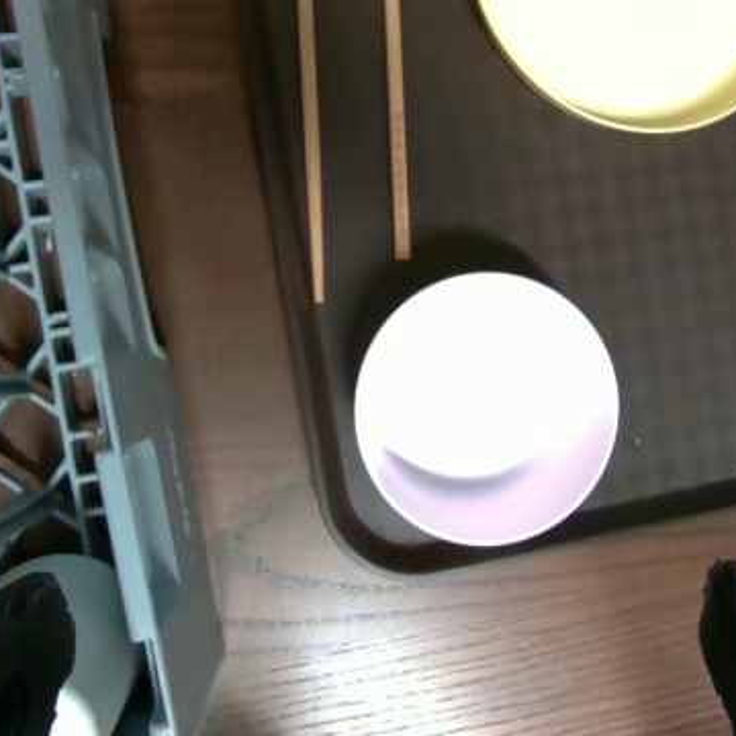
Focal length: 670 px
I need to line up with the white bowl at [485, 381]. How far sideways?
5.5 cm right
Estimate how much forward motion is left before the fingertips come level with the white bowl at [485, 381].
Approx. 22.7 cm
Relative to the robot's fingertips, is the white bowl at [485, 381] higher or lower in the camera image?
Higher
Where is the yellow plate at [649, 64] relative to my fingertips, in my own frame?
14.4 cm right; 6.4 cm up; 31.4 cm forward
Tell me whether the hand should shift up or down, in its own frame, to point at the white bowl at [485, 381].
Down
